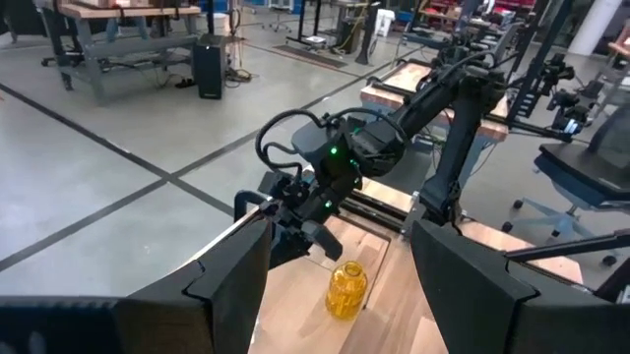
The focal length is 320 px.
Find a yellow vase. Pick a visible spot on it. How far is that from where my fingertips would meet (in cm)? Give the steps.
Where the fingertips would meet: at (346, 235), depth ≈ 11.0 cm
Yellow vase: at (348, 279), depth ≈ 50.8 cm
Ahead = object depth − fingertip depth = 50.8 − 11.0 = 39.8 cm
Right of the fingertips ≈ 4.1 cm
Down from the fingertips ≈ 14.1 cm
Straight-line distance = √(ahead² + right² + down²) = √(39.8² + 4.1² + 14.1²) = 42.4 cm
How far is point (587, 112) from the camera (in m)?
1.350
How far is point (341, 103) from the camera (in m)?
4.074
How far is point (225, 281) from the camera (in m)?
0.065
